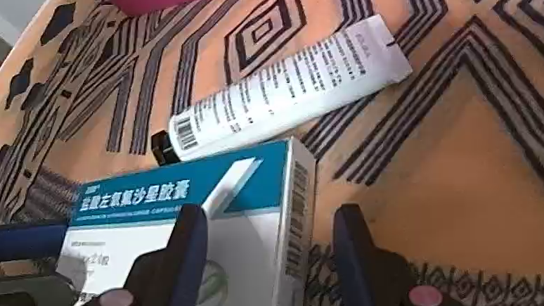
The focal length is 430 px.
<question>Would the white tube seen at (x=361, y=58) survive a crop that discards the left half of the image?</question>
<answer>yes</answer>
<question>Is more or less of the white tube found on the photo's left half than on its right half?</question>
<answer>less</answer>
